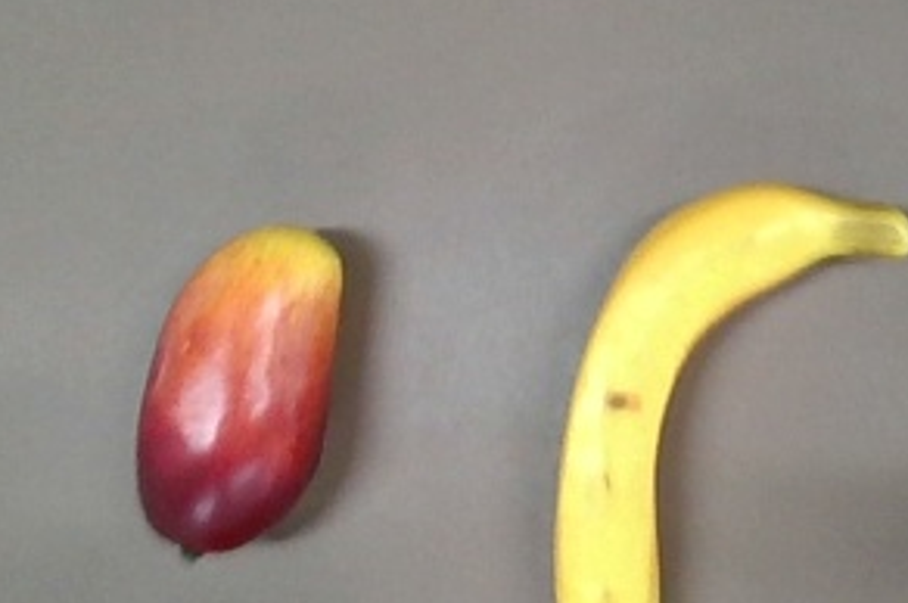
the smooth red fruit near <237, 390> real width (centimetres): 6.0
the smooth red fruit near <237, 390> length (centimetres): 11.4
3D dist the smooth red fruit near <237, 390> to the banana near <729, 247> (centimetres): 17.2
